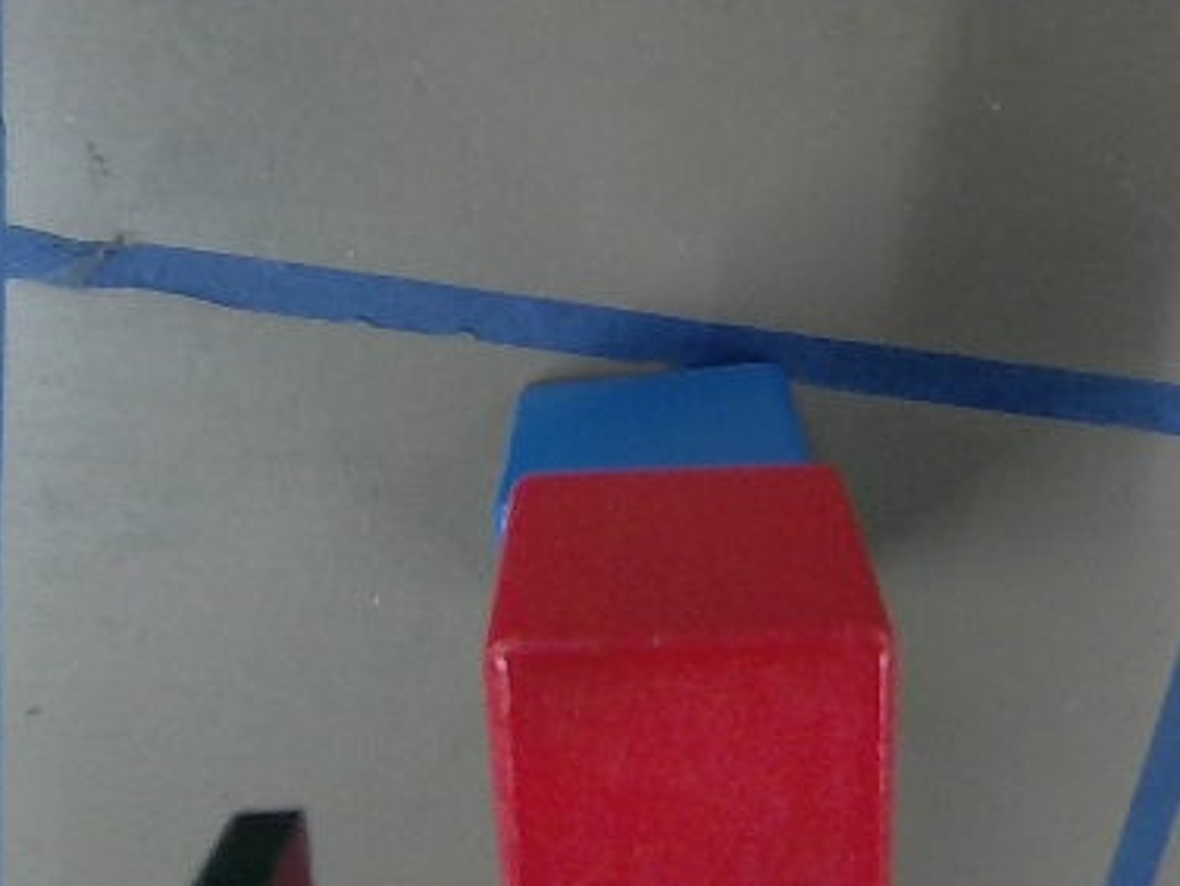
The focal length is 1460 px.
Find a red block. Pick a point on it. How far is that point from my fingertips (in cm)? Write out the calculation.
Where the fingertips would meet: pixel (742, 834), depth ~ 16.0 cm
Red block: pixel (687, 662), depth ~ 17.4 cm
Ahead = object depth - fingertip depth = 17.4 - 16.0 = 1.4 cm
Right of the fingertips ~ -0.6 cm
Down from the fingertips ~ -1.6 cm
Total distance = sqrt(ahead**2 + right**2 + down**2) = sqrt(1.4**2 + (-0.6)**2 + (-1.6)**2) = 2.2 cm
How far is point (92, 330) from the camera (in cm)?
26.1
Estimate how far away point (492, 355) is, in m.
0.263
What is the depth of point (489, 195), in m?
0.254
